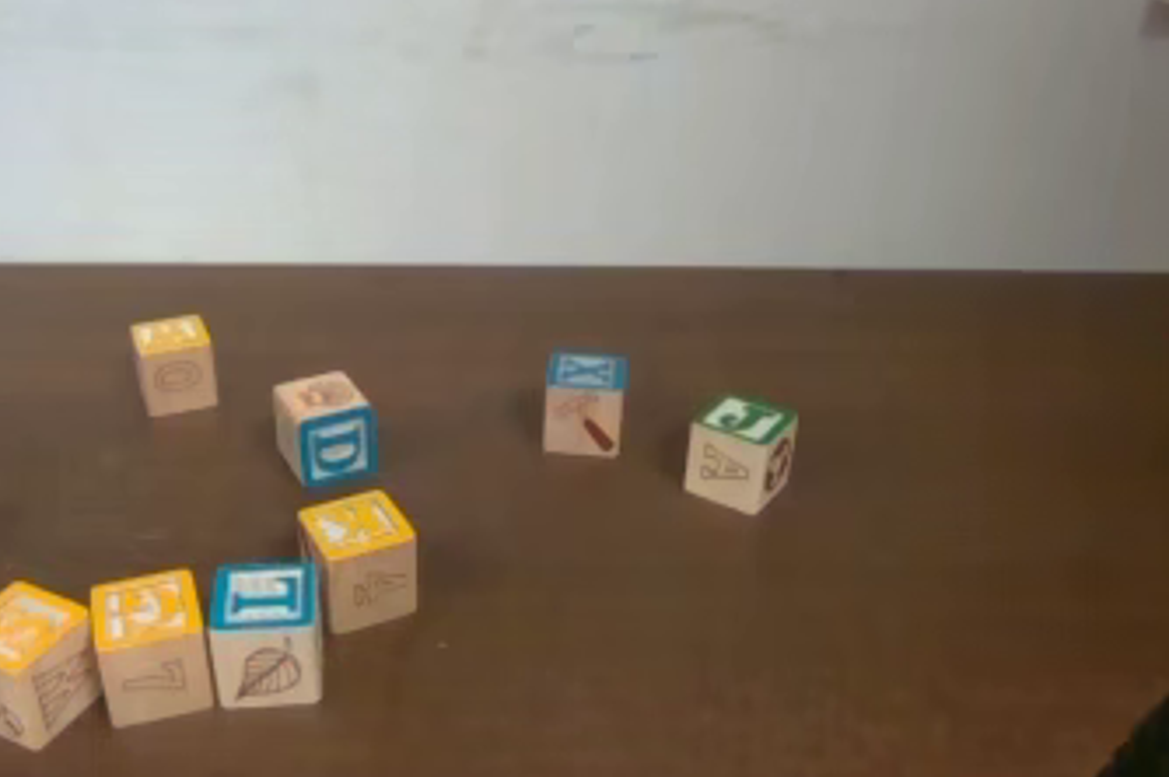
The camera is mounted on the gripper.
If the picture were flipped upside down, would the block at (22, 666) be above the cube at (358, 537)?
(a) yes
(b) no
(a) yes
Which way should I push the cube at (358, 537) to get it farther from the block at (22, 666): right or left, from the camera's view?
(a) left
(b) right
(b) right
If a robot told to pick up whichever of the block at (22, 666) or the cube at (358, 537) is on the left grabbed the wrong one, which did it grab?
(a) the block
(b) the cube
(b) the cube
